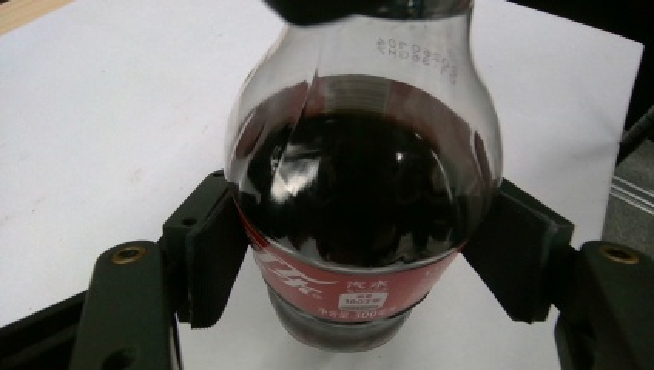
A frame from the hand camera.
Which is at a greater distance from the camera, the small cola bottle at (363, 191) or the point at (216, 133)?
=> The point at (216, 133)
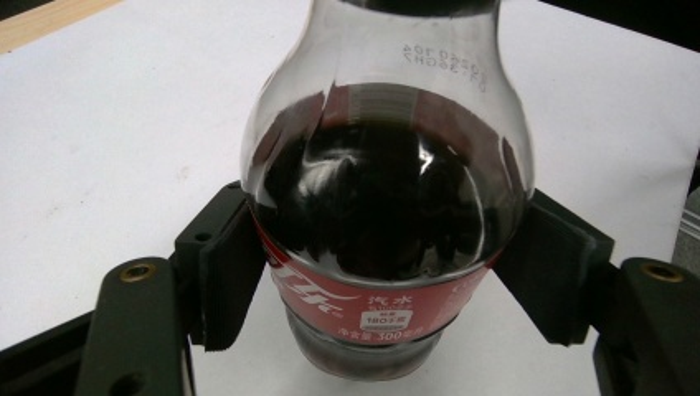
Which is at a greater distance from the camera, the point at (446, 317) or the bottle at (385, 190)?
=> The point at (446, 317)
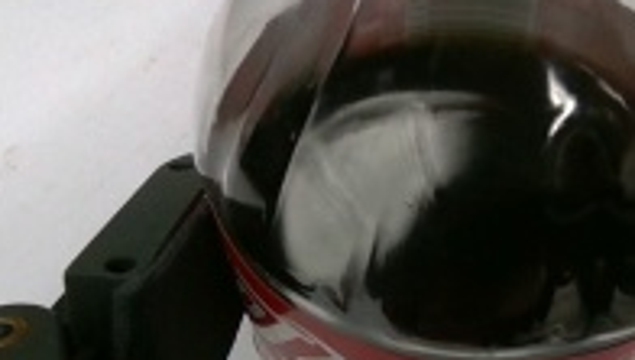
Which is at a greater distance from the camera, the point at (403, 280) or the point at (21, 244)?
=> The point at (21, 244)
